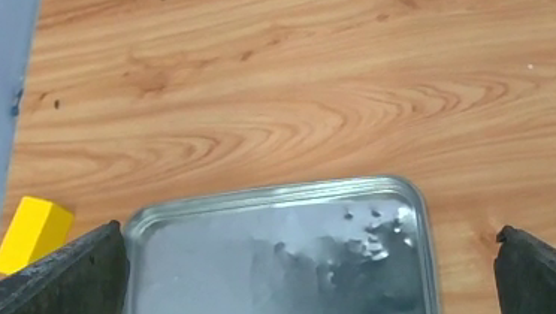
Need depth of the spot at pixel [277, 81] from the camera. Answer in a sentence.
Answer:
The picture puts the spot at pixel [277, 81] at a depth of 43.5 cm.
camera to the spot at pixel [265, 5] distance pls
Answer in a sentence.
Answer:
The picture puts the spot at pixel [265, 5] at a depth of 46.6 cm.
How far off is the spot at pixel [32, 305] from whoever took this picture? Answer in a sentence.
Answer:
From the viewpoint of this photo, the spot at pixel [32, 305] is 10.0 cm away.
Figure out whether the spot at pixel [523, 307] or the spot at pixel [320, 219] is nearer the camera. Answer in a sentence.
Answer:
Weighing the spot at pixel [320, 219] against the spot at pixel [523, 307] for camera distance, the nearer is the spot at pixel [523, 307].
